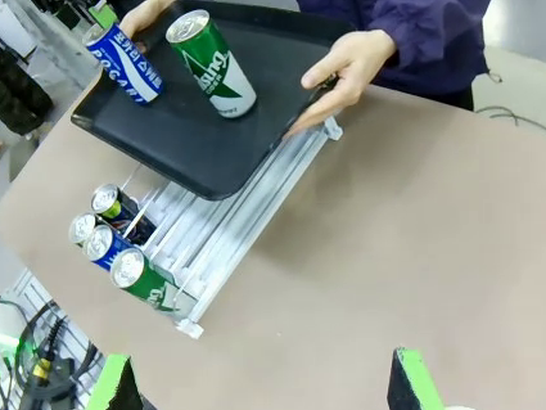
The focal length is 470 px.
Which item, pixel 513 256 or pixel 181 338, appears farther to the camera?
pixel 181 338

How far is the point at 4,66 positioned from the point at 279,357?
105.05 inches

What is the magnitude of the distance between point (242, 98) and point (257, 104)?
0.026 metres

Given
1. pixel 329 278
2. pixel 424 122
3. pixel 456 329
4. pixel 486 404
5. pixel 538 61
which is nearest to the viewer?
pixel 486 404

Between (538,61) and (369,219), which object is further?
(538,61)

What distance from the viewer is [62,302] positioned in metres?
0.767

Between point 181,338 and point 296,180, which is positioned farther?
point 296,180

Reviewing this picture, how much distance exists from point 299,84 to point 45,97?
9.270 ft

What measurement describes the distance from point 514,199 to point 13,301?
3.610 ft

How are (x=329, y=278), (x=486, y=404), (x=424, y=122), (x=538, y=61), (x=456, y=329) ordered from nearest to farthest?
(x=486, y=404) < (x=456, y=329) < (x=329, y=278) < (x=424, y=122) < (x=538, y=61)

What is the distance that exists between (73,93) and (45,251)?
7.988 feet

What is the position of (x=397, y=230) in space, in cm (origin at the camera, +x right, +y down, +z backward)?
(16.3, 3.3, -59.8)

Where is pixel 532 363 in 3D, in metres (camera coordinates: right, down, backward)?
(0.292, 0.177, -0.450)

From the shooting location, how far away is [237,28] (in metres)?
0.673

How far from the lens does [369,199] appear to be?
63.7 cm

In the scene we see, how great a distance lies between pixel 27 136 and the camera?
293.6 centimetres

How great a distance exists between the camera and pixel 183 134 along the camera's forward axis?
600 mm

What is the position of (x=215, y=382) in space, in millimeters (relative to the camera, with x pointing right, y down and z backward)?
(-77, 234, -587)

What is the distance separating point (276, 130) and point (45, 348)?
741mm

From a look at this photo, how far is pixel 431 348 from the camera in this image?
507mm

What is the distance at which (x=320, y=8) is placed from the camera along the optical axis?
77.9 centimetres

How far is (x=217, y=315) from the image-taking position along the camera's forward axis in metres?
0.637

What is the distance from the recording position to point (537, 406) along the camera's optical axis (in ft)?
1.391
